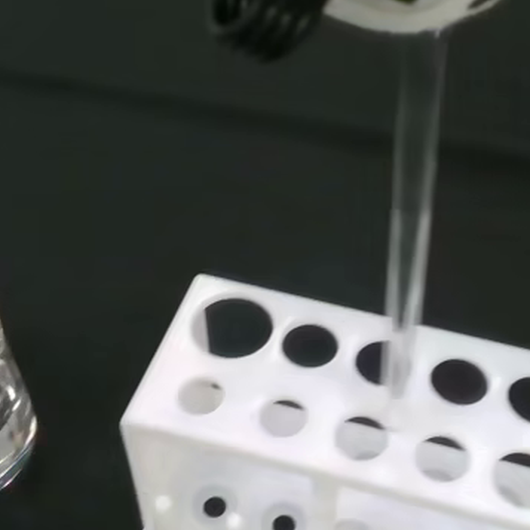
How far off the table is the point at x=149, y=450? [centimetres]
7.3 centimeters
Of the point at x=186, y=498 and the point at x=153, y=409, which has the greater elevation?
The point at x=153, y=409
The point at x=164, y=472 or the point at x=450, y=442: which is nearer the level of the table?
The point at x=164, y=472
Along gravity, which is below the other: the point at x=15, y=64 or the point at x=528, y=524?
The point at x=15, y=64
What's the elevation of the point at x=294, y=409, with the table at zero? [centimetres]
8.2 centimeters
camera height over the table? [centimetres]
36.3 centimeters
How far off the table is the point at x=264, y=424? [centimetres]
8.0 centimeters
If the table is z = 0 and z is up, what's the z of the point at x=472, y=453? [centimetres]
8.9 centimeters
